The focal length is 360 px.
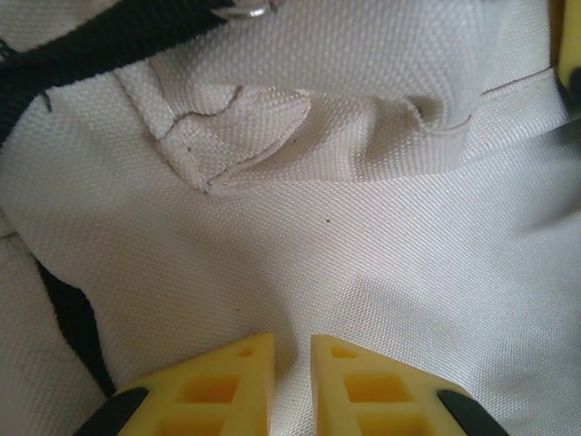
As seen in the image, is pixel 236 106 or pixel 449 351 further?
pixel 449 351

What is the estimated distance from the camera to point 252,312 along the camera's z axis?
85 millimetres

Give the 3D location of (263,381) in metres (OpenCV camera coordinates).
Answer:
(-0.005, 0.031, 0.068)

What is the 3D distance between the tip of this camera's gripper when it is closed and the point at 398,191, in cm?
5.2

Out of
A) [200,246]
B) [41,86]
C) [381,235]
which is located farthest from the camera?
[381,235]

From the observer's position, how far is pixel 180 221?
0.077 meters

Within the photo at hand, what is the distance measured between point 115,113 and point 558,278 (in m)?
0.160

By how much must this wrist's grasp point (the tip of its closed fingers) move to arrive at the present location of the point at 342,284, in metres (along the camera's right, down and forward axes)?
(0.013, -0.016, 0.005)

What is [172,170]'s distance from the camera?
7.4 cm

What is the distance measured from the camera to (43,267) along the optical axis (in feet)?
0.216

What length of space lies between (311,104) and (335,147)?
11 millimetres

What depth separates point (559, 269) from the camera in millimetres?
137

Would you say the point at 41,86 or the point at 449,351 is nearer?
the point at 41,86

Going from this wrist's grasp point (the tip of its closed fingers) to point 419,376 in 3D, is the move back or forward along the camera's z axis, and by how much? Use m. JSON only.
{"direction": "back", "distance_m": 0.025}

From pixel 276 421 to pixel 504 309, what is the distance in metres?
0.093

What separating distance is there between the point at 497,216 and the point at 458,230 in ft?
0.062

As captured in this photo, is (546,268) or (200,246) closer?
(200,246)

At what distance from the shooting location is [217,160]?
0.075 m

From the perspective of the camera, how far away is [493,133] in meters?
0.100

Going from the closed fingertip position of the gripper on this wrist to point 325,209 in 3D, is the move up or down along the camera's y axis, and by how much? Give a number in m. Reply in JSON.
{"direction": "up", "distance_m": 0.037}

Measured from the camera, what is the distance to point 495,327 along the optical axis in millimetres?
129

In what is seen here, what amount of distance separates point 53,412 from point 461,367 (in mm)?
119

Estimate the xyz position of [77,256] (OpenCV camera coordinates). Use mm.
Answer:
(-39, 7, 66)

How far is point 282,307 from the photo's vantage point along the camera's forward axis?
0.088 m

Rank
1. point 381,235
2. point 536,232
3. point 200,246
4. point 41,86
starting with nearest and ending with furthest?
point 41,86 < point 200,246 < point 381,235 < point 536,232

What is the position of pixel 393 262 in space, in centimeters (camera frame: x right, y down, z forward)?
(3.1, 1.2, 10.6)

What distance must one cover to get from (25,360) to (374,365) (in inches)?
2.59
